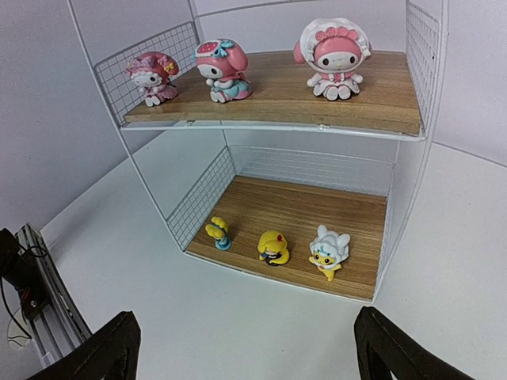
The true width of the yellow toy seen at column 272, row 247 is 4 centimetres.
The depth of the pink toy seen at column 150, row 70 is 24 centimetres.
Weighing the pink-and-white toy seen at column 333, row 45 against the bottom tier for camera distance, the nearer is the pink-and-white toy.
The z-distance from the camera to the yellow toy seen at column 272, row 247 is 34 centimetres.
